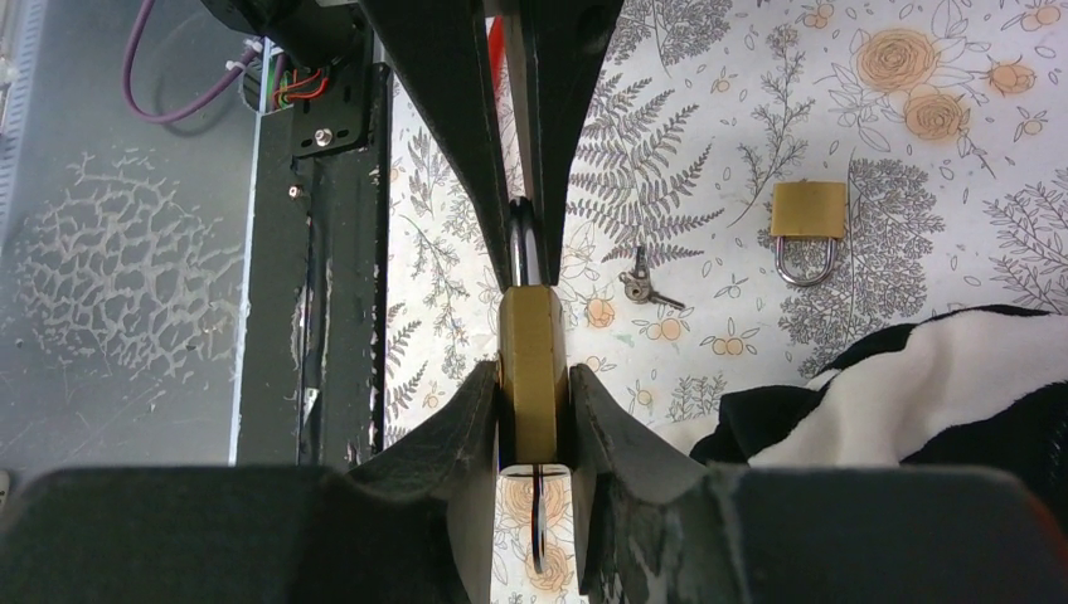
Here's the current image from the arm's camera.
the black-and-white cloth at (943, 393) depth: 8.4 inches
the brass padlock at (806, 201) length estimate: 2.3 inches
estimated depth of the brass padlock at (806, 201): 11.7 inches
